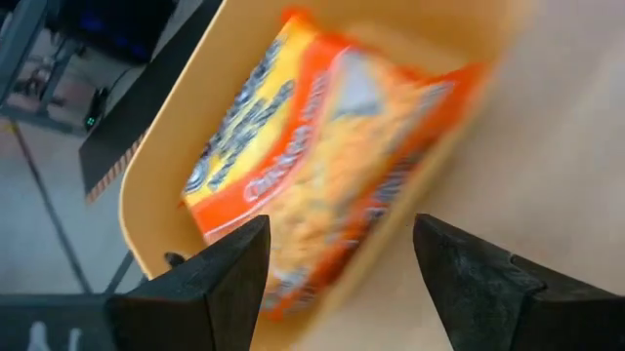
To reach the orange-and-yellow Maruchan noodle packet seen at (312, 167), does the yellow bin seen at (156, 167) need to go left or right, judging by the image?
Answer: right
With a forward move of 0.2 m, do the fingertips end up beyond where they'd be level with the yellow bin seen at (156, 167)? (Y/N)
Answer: Y
